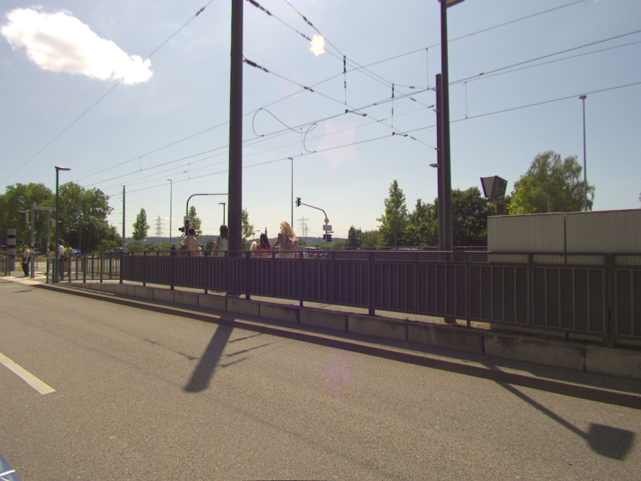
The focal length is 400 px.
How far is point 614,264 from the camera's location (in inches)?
171

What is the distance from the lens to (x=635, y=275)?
427cm

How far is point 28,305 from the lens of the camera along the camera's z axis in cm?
1029

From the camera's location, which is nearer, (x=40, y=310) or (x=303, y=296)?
(x=303, y=296)

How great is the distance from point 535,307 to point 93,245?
83.9 metres

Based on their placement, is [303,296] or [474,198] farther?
[474,198]

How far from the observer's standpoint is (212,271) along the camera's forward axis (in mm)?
8602

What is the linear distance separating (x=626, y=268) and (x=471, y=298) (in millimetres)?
1539

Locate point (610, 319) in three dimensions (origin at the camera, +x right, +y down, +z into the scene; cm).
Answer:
(296, 79, 433)

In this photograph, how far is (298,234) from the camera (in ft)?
32.1

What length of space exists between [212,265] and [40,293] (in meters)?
8.78

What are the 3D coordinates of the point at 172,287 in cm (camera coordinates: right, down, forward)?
(-362, 111, 951)

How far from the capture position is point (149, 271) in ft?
33.6

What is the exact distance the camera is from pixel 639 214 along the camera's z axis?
4.29m

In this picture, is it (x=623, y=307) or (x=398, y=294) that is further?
(x=398, y=294)

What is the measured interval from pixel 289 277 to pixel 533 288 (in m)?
3.81

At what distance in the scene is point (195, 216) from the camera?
202ft

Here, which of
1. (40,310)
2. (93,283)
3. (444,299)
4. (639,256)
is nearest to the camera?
(639,256)

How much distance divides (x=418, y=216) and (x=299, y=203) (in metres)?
35.6

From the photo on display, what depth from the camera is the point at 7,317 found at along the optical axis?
28.0 feet

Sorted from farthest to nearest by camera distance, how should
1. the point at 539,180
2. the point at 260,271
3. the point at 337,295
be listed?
1. the point at 539,180
2. the point at 260,271
3. the point at 337,295

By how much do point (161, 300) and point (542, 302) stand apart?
8.09 meters

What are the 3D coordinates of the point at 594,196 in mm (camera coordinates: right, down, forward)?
(34416, -5401, 53192)
